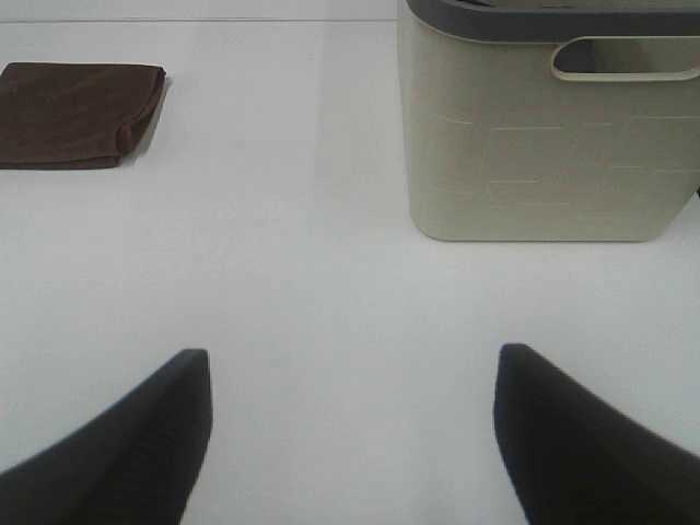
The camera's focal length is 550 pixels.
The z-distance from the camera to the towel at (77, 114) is 54.9 centimetres.
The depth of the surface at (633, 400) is 36.8 centimetres.
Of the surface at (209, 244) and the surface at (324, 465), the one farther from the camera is the surface at (209, 244).
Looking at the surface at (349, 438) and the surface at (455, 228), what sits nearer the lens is the surface at (349, 438).
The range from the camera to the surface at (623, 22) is 28.8 centimetres.
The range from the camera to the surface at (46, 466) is 7.3 centimetres.
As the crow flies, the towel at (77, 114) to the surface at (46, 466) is 55.2 centimetres.
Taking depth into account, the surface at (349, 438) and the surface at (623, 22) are 28.9 centimetres apart.
